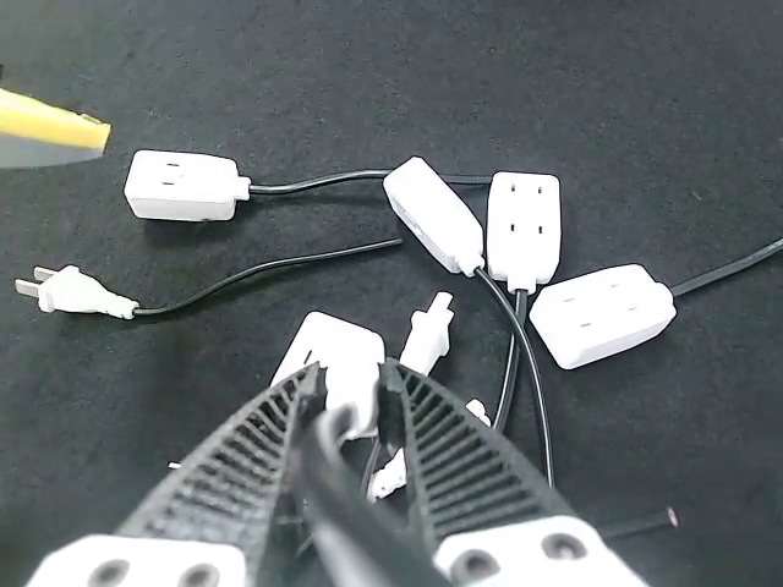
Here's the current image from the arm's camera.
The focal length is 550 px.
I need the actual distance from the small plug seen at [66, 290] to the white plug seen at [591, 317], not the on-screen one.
21.9 cm
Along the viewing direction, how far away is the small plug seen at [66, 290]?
24.3 cm
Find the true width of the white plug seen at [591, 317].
3.1 cm
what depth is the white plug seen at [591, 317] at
20.8 cm
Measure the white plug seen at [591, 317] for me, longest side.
5.1 cm
